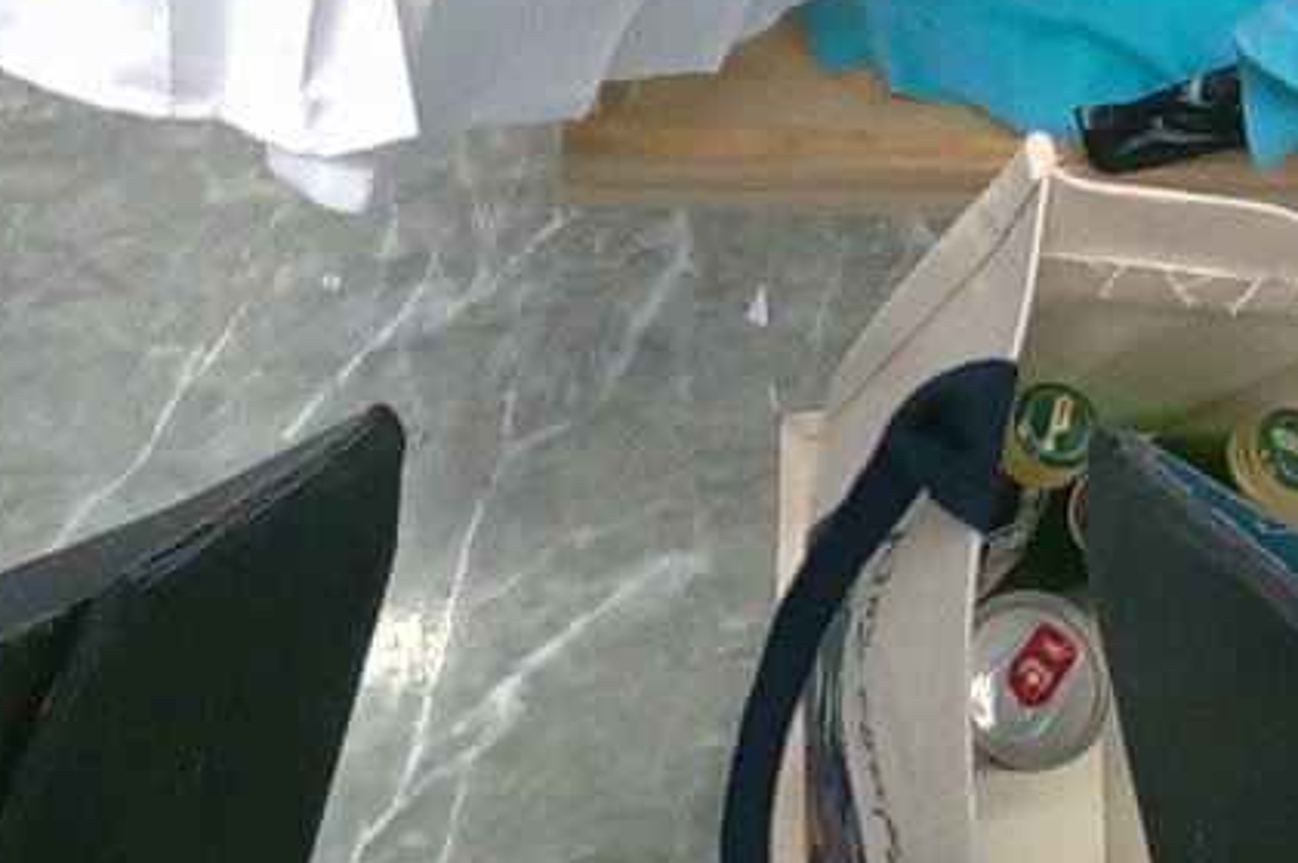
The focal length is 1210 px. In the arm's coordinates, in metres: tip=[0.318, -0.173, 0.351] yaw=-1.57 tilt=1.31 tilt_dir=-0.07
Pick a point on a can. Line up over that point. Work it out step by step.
Can: pixel (1043, 695)
Spot straight below the gripper: (539, 716)
Error right in the image ~ 0.138 m
Error up in the image ~ -0.001 m
Image right, in the arm's axes = (cos(yaw), sin(yaw)) = (cos(-1.57), sin(-1.57)) = (0.001, -1.000)
Image up, in the arm's axes = (-sin(yaw), cos(yaw)) = (1.000, 0.001)
Move = error right * image right + error up * image up = 0.138 * (0.001, -1.000) + (-0.001) * (1.000, 0.001) = (-0.001, -0.138) m
New position = tip + move = (0.318, -0.173) + (-0.001, -0.138) = (0.317, -0.311) m
Distance to move = sqrt((-0.001)**2 + (-0.138)**2) = 0.138 m
Lined up to begin with (within 0.02 m)? 0.138 >= 0.02, so no
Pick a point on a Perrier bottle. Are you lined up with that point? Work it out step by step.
Perrier bottle: pixel (1049, 442)
Spot straight below the gripper: (539, 716)
Error right in the image ~ 0.117 m
Error up in the image ~ 0.058 m
Image right, in the arm's axes = (cos(yaw), sin(yaw)) = (cos(-1.57), sin(-1.57)) = (0.001, -1.000)
Image up, in the arm's axes = (-sin(yaw), cos(yaw)) = (1.000, 0.001)
Move = error right * image right + error up * image up = 0.117 * (0.001, -1.000) + 0.058 * (1.000, 0.001) = (0.058, -0.117) m
New position = tip + move = (0.318, -0.173) + (0.058, -0.117) = (0.376, -0.290) m
Distance to move = sqrt(0.058**2 + (-0.117)**2) = 0.131 m
Lined up (within 0.02 m)? 0.131 >= 0.02, so no
